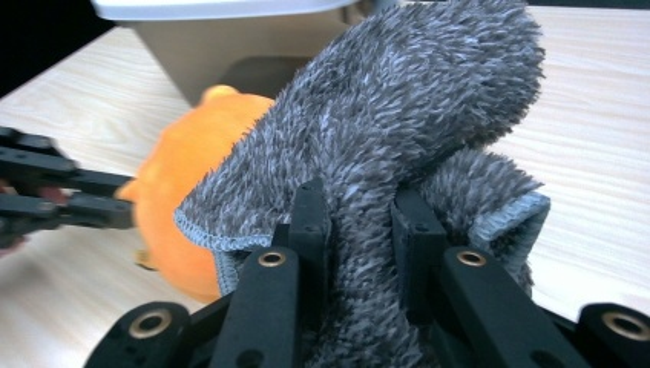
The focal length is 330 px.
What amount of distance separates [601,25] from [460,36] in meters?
0.381

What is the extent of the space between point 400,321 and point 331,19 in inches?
8.07

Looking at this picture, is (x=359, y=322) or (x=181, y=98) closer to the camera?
(x=359, y=322)

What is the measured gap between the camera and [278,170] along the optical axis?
0.323 feet

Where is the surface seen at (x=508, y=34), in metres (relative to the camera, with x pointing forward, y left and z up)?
(0.099, -0.055, 0.045)

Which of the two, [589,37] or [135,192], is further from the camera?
[589,37]

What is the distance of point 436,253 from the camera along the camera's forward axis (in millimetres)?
75

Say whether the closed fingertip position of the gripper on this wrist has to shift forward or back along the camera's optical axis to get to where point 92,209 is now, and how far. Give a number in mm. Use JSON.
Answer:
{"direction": "forward", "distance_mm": 80}

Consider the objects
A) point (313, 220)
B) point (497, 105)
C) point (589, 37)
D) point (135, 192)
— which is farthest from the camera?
point (589, 37)

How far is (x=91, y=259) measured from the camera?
0.901ft

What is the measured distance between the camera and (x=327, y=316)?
84 millimetres

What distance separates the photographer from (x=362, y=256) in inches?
3.33

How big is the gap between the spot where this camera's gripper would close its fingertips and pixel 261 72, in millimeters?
211

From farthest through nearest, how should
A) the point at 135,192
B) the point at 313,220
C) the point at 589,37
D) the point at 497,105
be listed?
the point at 589,37
the point at 135,192
the point at 497,105
the point at 313,220

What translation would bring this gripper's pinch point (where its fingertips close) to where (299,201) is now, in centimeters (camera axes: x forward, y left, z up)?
(-2.6, 1.5, 0.4)

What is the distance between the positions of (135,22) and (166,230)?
21.4 centimetres

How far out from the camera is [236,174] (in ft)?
0.335

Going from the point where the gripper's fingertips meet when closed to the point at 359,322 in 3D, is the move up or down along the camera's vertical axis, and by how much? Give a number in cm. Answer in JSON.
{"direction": "down", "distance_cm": 2.6}

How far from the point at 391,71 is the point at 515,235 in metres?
0.059

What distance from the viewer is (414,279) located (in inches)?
3.03

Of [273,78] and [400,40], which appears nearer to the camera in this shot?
[400,40]

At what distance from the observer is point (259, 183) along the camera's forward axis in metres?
0.099

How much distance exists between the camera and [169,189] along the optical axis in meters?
0.170

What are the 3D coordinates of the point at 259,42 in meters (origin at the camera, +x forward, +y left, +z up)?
(0.256, 0.049, 0.110)

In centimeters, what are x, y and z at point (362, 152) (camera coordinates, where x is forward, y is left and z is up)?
(8.9, -1.0, 0.9)

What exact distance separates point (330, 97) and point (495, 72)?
0.049 meters
